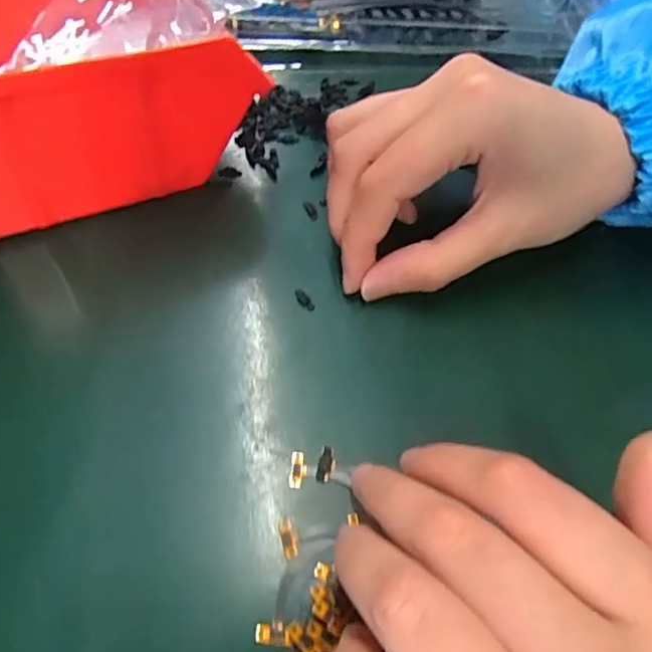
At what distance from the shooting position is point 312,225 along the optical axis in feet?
0.795

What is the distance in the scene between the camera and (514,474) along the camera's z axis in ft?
0.413

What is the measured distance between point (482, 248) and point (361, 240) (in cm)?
4.3

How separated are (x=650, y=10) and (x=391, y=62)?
0.130 meters

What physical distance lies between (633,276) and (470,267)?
8.6 centimetres

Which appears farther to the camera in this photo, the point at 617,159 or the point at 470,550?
the point at 617,159

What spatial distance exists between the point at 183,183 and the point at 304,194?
0.053 metres

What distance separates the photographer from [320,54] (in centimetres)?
30.7

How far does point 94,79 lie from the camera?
0.616ft

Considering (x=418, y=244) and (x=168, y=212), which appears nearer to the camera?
(x=418, y=244)

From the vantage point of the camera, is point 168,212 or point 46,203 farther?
point 168,212

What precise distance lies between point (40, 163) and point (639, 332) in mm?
249

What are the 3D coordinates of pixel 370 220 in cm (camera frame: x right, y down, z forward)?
(1.5, -3.6, 19.7)

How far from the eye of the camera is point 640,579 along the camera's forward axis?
10.9cm

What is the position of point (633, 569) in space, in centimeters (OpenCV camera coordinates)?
(5.9, 4.7, 11.0)

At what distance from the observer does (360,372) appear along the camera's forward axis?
20.8cm

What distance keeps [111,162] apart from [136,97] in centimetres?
2.8

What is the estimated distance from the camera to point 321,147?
27.1cm

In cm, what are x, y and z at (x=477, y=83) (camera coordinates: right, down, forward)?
(4.6, -7.4, 18.1)

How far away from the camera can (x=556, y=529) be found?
116 millimetres

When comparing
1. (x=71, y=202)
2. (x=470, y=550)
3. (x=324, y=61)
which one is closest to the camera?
(x=470, y=550)

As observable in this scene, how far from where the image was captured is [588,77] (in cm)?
22.0

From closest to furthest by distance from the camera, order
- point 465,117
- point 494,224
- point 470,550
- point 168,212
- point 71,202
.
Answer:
point 470,550 → point 465,117 → point 494,224 → point 71,202 → point 168,212
